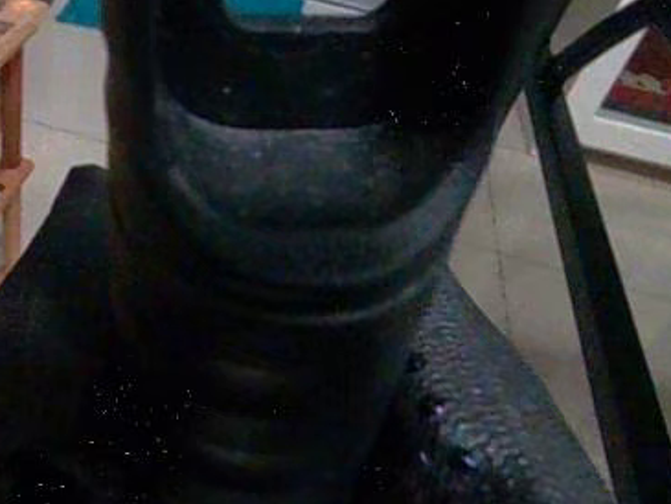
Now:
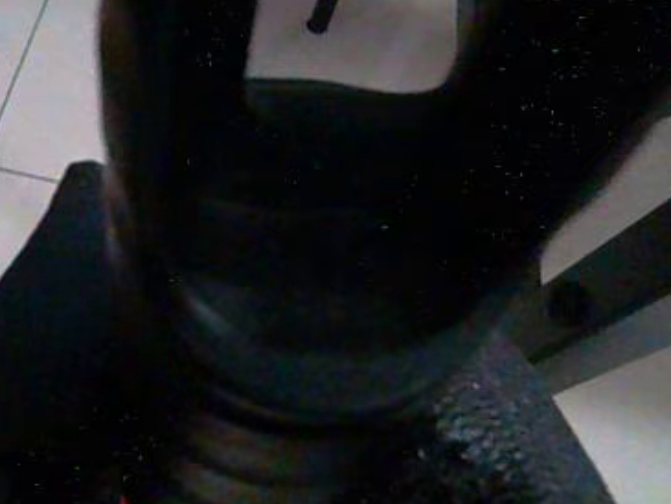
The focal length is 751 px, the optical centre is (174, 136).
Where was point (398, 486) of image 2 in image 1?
on the gripper
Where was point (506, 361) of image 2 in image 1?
on the gripper
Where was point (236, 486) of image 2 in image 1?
on the gripper
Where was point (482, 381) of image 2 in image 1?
on the gripper
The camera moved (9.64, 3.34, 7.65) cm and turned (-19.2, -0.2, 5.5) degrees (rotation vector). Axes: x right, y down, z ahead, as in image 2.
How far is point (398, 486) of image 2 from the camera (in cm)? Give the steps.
In image 1: it moves with the camera, so can't triangulate
Depth ≈ 6.2 cm
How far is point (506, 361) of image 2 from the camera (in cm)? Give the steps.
In image 1: it moves with the camera, so can't triangulate
Depth ≈ 6.5 cm
